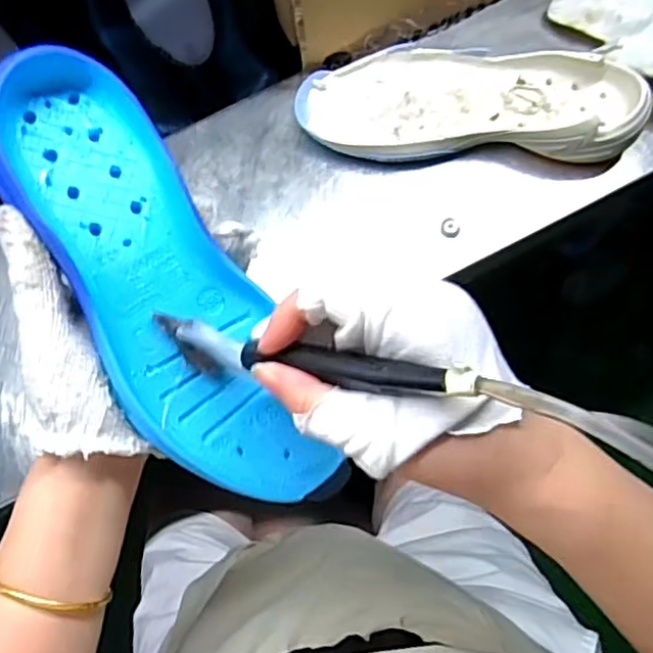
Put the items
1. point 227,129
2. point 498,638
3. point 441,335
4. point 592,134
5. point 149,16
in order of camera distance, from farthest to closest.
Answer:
point 149,16
point 227,129
point 592,134
point 498,638
point 441,335

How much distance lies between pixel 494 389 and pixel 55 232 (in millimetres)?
216

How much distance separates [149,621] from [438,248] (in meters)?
0.45

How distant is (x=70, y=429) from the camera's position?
312mm

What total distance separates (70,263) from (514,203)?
0.40 m

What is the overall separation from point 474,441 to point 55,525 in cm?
20.4

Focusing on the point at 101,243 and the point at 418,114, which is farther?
the point at 418,114

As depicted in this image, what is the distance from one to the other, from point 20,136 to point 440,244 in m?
0.36

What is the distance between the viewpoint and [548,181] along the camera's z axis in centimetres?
58.9

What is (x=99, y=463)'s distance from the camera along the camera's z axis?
1.060 feet

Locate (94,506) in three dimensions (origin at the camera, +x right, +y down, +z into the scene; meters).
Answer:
(-0.115, 0.089, 0.326)

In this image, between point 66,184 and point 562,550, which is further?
point 66,184

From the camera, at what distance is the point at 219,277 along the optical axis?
0.35 m

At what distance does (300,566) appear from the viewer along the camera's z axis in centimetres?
46.0

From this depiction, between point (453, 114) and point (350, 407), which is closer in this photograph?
point (350, 407)

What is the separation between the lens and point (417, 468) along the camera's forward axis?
26.3cm

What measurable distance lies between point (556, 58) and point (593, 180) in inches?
4.24

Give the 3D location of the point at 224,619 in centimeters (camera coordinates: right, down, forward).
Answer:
(-6.8, 19.3, 43.8)

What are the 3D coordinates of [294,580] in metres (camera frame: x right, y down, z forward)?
(-0.022, 0.170, 0.448)

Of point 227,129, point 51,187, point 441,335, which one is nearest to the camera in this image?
point 441,335

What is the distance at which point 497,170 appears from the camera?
591 millimetres

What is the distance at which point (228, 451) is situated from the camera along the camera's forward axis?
1.099 feet

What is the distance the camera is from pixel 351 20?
1.873ft
